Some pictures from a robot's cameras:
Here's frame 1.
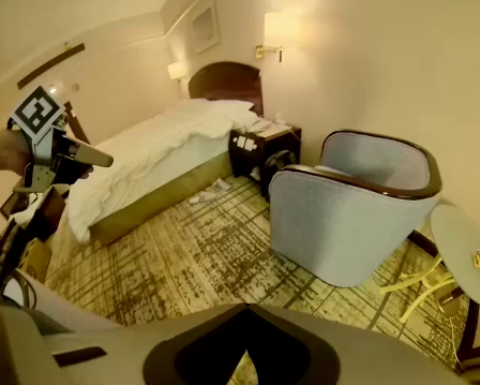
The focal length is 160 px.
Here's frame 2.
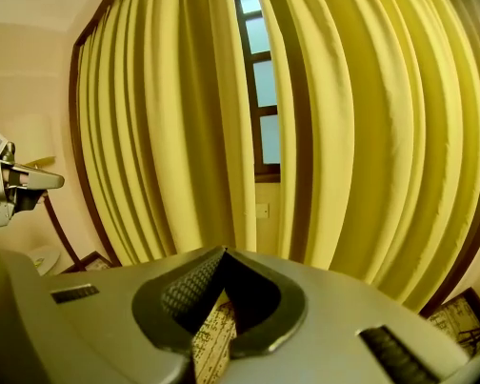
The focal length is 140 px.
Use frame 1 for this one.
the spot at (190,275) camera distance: 3.2 ft
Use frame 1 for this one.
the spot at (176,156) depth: 4.5 ft
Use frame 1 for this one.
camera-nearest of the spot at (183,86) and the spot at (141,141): The spot at (141,141)
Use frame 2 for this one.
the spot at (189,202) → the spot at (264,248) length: 1.6 ft
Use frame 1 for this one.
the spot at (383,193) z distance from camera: 1.2 ft
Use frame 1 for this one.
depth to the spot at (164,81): 8.2 ft
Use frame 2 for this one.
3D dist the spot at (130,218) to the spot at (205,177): 2.0 ft
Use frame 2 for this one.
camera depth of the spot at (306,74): 1.1 ft
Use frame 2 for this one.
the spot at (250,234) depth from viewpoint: 1.6 ft
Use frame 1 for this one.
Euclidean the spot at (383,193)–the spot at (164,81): 11.1 ft
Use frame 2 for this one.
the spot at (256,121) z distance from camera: 1.9 ft
